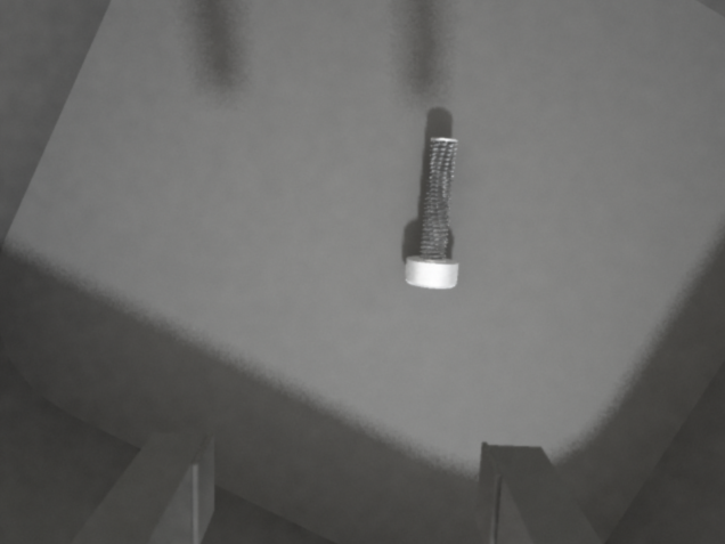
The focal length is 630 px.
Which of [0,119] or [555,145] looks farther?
[555,145]

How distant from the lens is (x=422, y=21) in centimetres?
22.5

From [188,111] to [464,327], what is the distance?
0.13 meters

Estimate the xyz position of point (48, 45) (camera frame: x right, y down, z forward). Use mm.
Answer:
(-99, -72, 200)

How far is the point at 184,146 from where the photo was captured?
23.2 cm

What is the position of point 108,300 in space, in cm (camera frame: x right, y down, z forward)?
(-9.7, 1.1, 24.1)

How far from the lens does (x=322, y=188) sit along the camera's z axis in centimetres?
23.5

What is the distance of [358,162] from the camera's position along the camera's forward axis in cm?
23.3

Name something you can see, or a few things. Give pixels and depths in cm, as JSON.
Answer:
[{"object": "bolt", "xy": [434, 228], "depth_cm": 22.6}, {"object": "bin", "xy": [291, 228], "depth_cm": 23.7}]

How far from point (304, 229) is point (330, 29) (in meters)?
0.07

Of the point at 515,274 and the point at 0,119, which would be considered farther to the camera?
the point at 515,274

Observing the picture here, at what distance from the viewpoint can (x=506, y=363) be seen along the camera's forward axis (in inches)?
9.72

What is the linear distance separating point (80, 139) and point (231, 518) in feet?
0.50

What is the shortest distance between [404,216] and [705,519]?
0.15 m

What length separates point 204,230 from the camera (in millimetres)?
237

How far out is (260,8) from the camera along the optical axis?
22.4 centimetres

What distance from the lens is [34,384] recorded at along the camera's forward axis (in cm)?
24.7

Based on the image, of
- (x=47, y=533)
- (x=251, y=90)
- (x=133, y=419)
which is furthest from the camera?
(x=133, y=419)
